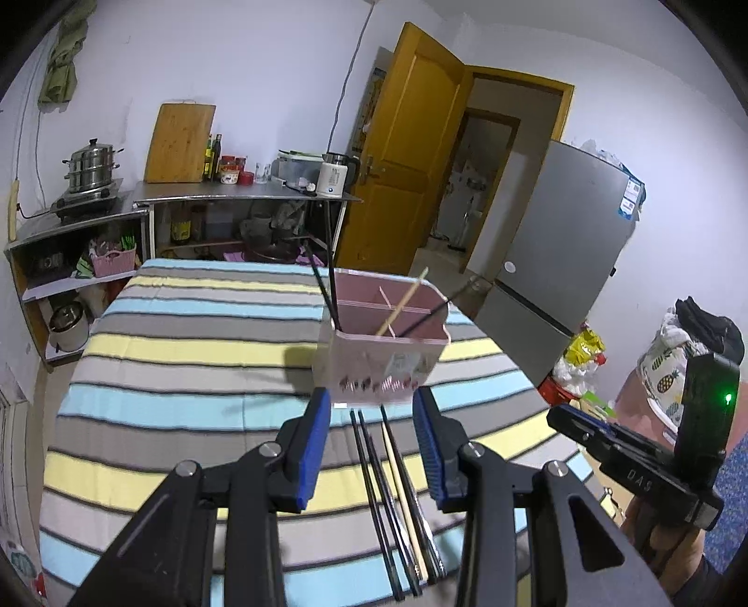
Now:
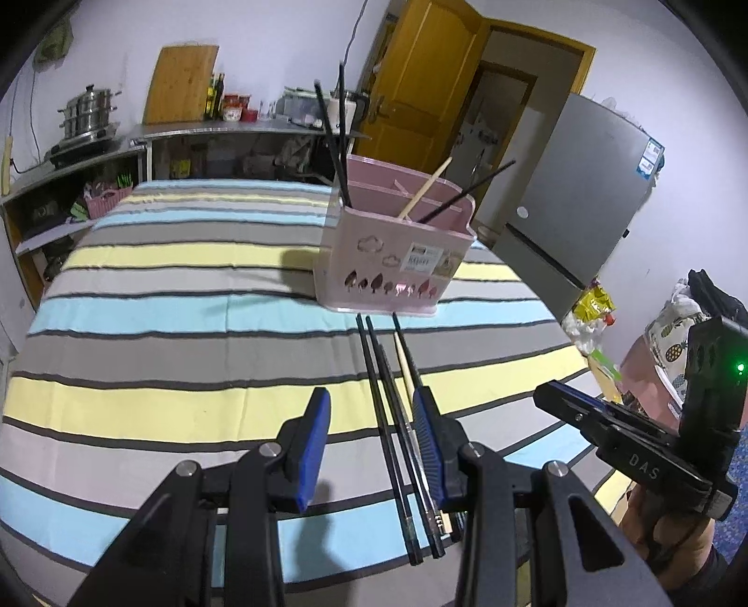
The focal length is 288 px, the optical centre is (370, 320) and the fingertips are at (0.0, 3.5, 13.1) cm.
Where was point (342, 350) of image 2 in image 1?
[339, 442]
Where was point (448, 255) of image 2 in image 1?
[426, 358]
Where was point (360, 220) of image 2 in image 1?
[348, 342]
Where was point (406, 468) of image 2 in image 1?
[390, 532]
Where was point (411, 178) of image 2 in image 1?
[394, 284]
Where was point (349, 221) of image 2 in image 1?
[340, 342]
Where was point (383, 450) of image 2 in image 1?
[372, 520]
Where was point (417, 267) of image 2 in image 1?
[399, 369]
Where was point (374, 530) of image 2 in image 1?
[365, 577]
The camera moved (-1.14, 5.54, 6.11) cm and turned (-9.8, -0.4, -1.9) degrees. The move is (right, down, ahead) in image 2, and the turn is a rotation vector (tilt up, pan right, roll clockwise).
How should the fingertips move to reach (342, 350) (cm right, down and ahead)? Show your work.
Match in image 1: (339, 442)
Lens distortion: too large to triangulate
Depth ≈ 26.0 cm
Right of the camera = (x - centre x) · depth / focal length = (342 - 370) · 26.0 / 288 = -2.5 cm
Down from the camera = (y - centre y) · depth / focal length = (350 - 320) · 26.0 / 288 = 2.7 cm
From the fingertips = (right, down, depth) - fingertips = (-2.5, 2.7, 26.0) - (0.0, 3.5, 13.1) = (-2.5, -0.8, 12.9) cm
If I closed now, would that point be between the fingertips? no
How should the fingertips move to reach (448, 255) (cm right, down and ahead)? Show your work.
Match in image 1: (426, 358)
Lens distortion: too large to triangulate
Depth ≈ 28.2 cm
Right of the camera ≈ 8.0 cm
Down from the camera ≈ -6.7 cm
From the fingertips = (right, down, depth) - fingertips = (8.0, -6.7, 28.2) - (0.0, 3.5, 13.1) = (8.0, -10.2, 15.1) cm
If I closed now, would that point be between the fingertips? no
